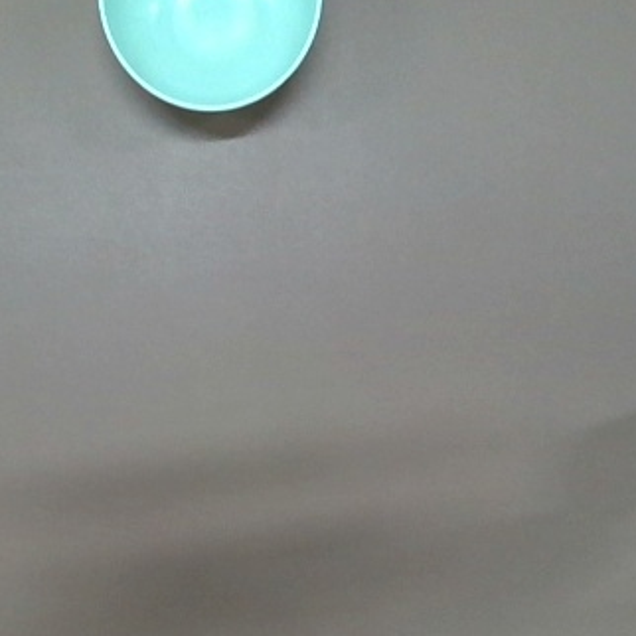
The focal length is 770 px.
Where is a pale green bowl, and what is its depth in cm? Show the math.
Pixel: (208, 24)
Edge pixels: (105, 27), (317, 27)
Size in the image = 317 - 105 = 212 px
Real size ≈ 13.2 cm
Depth = focal length * real size / size in the image = 770 * 13.2 / 212 = 47.9 cm
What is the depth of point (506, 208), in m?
0.542
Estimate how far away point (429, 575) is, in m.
0.594
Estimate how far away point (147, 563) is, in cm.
58.3
